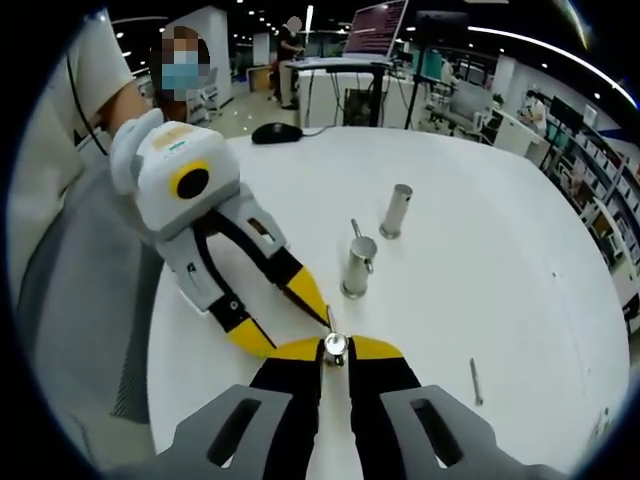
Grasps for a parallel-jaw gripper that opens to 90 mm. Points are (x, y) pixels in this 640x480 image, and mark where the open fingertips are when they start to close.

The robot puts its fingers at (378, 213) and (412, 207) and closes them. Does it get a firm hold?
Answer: Yes

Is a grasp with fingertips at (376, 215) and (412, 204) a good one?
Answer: Yes

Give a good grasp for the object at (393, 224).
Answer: [[378, 205], [413, 217]]

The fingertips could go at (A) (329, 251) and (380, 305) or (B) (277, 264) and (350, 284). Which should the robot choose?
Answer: A

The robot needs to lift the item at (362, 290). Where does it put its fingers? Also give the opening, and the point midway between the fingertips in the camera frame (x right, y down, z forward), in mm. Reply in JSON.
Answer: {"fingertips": [[332, 293], [379, 247]], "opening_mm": 63, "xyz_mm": [24, 20, 174]}

